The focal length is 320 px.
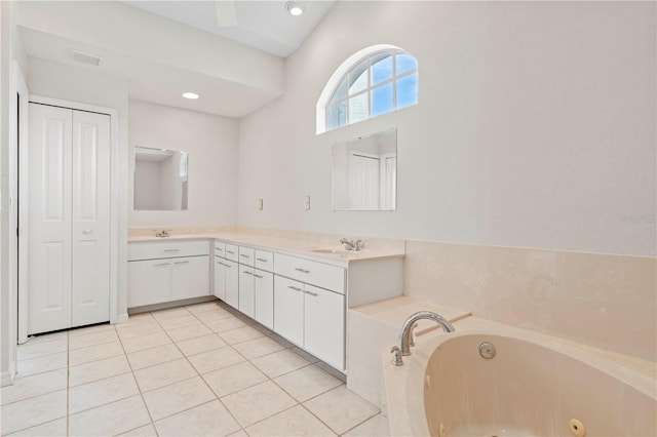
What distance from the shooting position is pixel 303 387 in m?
2.12

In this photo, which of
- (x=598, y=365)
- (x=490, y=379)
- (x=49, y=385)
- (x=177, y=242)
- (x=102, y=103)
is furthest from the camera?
(x=177, y=242)

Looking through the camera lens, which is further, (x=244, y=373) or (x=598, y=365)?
(x=244, y=373)

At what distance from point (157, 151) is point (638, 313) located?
456 cm

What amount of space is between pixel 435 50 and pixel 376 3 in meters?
0.81

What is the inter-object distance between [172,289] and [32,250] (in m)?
1.31

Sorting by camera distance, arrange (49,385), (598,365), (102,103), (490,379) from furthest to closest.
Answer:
(102,103), (49,385), (490,379), (598,365)

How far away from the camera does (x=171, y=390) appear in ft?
6.74

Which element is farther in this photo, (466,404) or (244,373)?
(244,373)

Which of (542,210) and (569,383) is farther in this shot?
(542,210)

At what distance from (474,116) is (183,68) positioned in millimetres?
2598

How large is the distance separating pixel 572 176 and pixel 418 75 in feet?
3.99

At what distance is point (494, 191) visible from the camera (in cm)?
189

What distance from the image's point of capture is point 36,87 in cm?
284

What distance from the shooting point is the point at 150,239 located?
3.57m

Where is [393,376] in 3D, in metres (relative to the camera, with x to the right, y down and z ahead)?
(0.25, 0.61, 1.25)

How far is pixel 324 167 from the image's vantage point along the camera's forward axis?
3139mm

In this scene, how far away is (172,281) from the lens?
146 inches

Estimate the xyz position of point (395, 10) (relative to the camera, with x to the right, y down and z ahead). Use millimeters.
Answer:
(509, -1574, 2453)

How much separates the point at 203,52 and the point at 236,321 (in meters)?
2.71

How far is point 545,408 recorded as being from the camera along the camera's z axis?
1.38 metres

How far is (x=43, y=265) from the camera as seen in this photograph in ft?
9.49

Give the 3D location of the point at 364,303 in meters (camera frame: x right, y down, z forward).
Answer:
(0.24, 0.57, 2.17)
